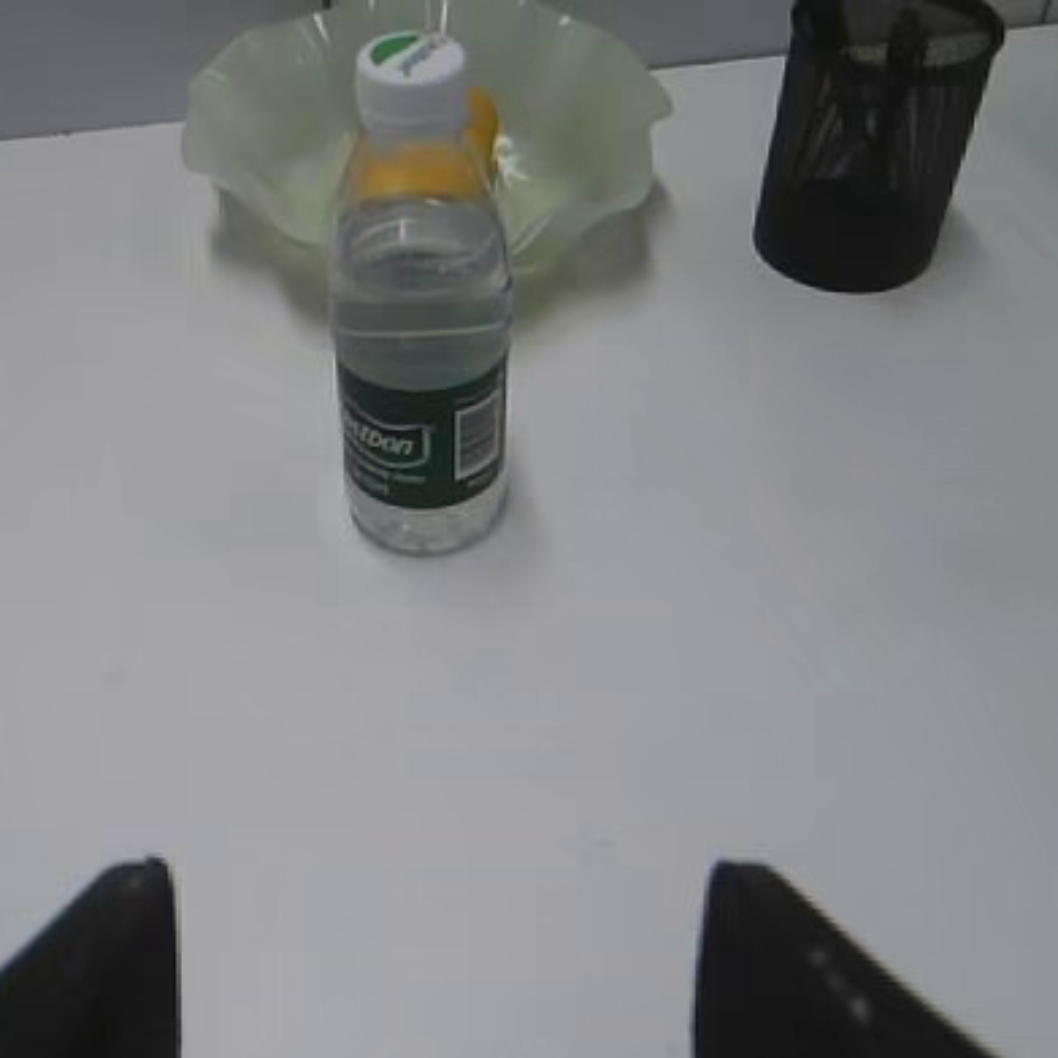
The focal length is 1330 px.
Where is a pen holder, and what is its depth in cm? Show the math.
Pixel: (886, 74)
Edges: (776, 122), (963, 156)
Apparent span = sqrt((963 - 776)**2 + (156 - 122)**2) = 190 px
True span ~ 7.5 cm
Distance = focal length * true span / apparent span = 1330 * 7.5 / 190 = 52.5 cm
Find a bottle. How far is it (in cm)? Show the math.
Pixel: (418, 250)
Edges: (331, 293), (510, 293)
Apparent span = 510 - 331 = 179 px
True span ~ 5.5 cm
Distance = focal length * true span / apparent span = 1330 * 5.5 / 179 = 40.9 cm
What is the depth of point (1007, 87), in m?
0.692
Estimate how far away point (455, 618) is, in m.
0.458
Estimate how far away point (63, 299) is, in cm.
58.5
